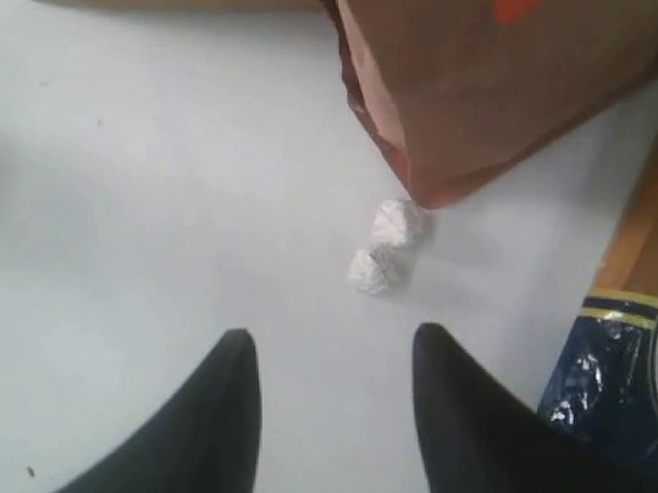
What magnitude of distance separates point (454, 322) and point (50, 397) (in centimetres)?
16.2

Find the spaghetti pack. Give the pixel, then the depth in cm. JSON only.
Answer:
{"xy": [634, 369], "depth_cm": 20.3}

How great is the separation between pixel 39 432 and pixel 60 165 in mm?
113

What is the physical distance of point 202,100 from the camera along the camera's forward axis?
264 millimetres

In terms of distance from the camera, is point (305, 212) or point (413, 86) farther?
point (305, 212)

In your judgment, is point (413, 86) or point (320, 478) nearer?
point (413, 86)

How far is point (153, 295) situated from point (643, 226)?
187 mm

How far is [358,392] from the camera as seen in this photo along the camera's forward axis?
0.225 m

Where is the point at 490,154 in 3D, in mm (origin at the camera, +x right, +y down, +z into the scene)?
(56, -32, 208)

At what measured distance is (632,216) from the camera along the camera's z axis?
0.717 feet

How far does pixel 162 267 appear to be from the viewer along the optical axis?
24.9cm

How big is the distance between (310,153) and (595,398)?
0.139 m

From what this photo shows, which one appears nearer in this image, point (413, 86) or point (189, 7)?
point (413, 86)

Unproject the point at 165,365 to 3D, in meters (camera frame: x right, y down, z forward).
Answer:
(-0.065, 0.047, 0.239)

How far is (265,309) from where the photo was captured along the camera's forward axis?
23.8 cm

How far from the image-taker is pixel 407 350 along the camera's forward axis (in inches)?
8.86

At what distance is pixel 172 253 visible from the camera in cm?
25.0

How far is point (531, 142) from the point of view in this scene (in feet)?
0.715
